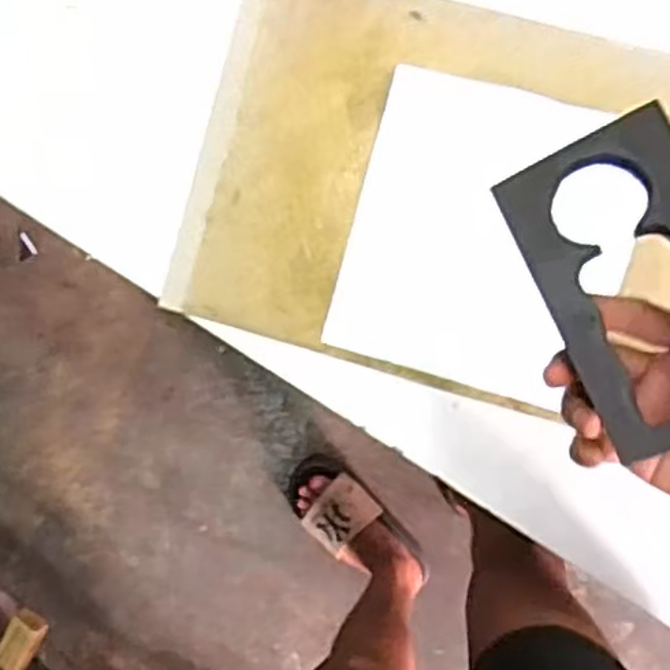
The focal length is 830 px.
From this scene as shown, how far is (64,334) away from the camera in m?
1.388

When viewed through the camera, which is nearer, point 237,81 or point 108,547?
point 237,81

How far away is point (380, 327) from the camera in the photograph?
0.673 meters

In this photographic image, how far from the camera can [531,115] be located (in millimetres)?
657

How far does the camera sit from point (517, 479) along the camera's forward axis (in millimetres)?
667

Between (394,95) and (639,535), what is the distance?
391mm

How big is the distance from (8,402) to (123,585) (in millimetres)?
364

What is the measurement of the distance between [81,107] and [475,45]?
1.042ft

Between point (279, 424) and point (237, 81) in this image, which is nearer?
point (237, 81)

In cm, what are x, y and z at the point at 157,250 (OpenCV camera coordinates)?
(-14.7, -6.9, 67.7)

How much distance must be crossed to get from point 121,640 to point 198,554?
8.37 inches

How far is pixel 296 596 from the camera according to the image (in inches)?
54.80

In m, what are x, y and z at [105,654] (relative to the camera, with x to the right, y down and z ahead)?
(-0.397, 0.554, 1.377)

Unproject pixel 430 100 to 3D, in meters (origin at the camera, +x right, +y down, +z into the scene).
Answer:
(0.071, -0.180, 0.662)

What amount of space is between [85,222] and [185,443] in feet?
2.485

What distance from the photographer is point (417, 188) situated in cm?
67.2

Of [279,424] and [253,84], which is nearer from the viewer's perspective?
[253,84]

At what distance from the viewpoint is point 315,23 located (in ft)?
2.179

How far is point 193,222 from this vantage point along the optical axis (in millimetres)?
675

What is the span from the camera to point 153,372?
4.469 feet

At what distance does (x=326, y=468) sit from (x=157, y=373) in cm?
32.1
